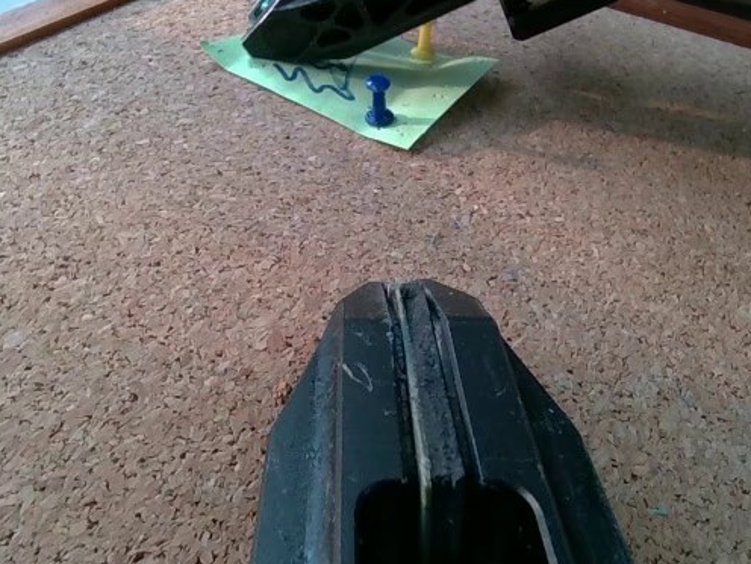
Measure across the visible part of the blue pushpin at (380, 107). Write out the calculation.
Physical span ≈ 1.3 cm
Opposite edges: (380, 75), (380, 126)
Span in pixels = 126 - 75 = 51 px
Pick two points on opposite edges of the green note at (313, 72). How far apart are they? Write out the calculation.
Physical span ≈ 7.9 cm
Opposite edges: (204, 47), (452, 105)
Span in pixels = √((452 - 204)² + (105 - 47)²) = 255 px
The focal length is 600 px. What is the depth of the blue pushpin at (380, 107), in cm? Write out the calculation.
Distance from the camera = focal length × physical span / span in pixels = 600 × 1.3 / 51 = 15.3 cm
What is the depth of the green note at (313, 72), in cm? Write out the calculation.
Distance from the camera = focal length × physical span / span in pixels = 600 × 7.9 / 255 = 18.6 cm
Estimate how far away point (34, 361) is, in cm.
10.3
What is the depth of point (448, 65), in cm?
18.4
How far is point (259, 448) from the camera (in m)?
0.095
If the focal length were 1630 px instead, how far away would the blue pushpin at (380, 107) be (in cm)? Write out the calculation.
Distance from the camera = focal length × physical span / span in pixels = 1630 × 1.3 / 51 = 41.5 cm
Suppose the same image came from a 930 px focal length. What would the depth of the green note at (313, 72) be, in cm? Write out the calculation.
Distance from the camera = focal length × physical span / span in pixels = 930 × 7.9 / 255 = 28.8 cm
